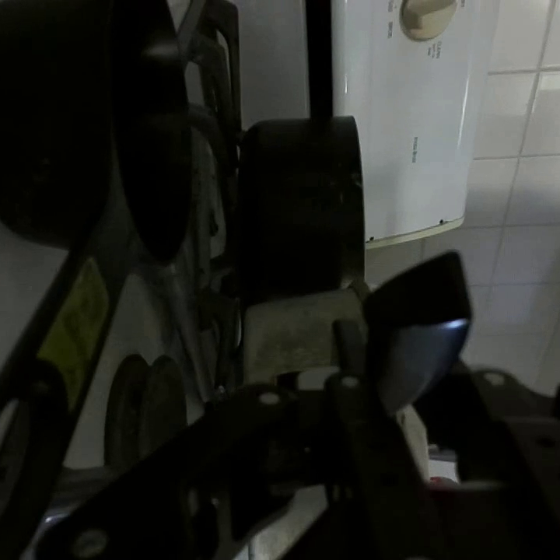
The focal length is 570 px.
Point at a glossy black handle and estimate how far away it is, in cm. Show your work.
Pixel: (414, 357)
Edges: (394, 278), (443, 376)
Span in pixels = sqrt((443 - 394)^2 + (376 - 278)^2) = 110 px
Actual span: about 2.2 cm
Depth = focal length * actual span / span in pixels = 570 * 2.2 / 110 = 11.4 cm
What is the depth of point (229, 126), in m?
0.444
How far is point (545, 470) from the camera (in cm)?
9.0
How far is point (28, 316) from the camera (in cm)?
16.0
